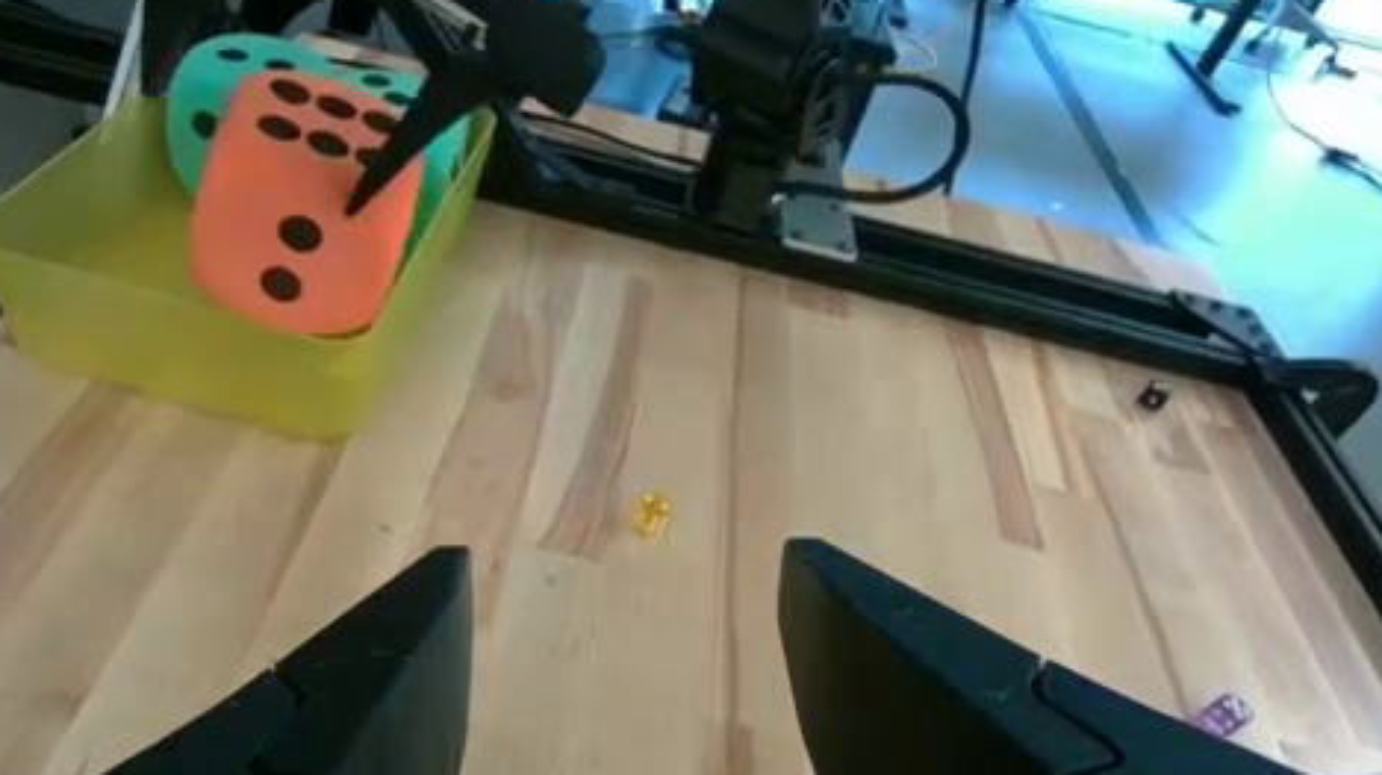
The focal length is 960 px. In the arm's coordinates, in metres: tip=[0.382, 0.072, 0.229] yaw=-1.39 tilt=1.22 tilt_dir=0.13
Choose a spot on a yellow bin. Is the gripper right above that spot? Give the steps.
Yellow bin: pixel (89, 307)
Where the gripper would land: below the image
Offset right in the image: about -0.192 m
Offset up in the image: about 0.284 m
Image right, in the arm's axes = (cos(yaw), sin(yaw)) = (cos(-1.39), sin(-1.39)) = (0.180, -0.984)
Image up, in the arm's axes = (-sin(yaw), cos(yaw)) = (0.984, 0.180)
Move = offset right * image right + offset up * image up = -0.192 * (0.180, -0.984) + 0.284 * (0.984, 0.180) = (0.245, 0.240) m
Target = tip + move = (0.382, 0.072) + (0.245, 0.240) = (0.627, 0.312) m
Length of the move = sqrt(0.245^2 + 0.240^2) = 0.343 m
Lined up (within 0.02 m)? 0.343 >= 0.02, so no
